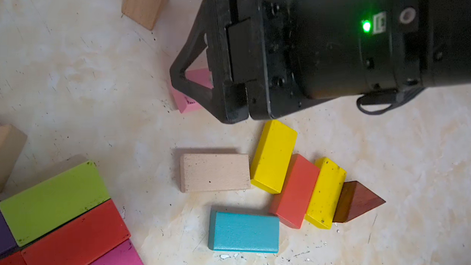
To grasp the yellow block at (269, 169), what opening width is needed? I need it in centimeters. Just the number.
3.4
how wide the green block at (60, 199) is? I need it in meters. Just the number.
0.029
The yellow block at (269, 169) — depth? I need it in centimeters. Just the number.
23.0
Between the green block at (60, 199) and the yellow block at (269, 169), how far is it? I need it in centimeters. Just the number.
16.6
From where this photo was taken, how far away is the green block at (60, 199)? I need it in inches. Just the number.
6.7
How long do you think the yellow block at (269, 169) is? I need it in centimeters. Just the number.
6.3
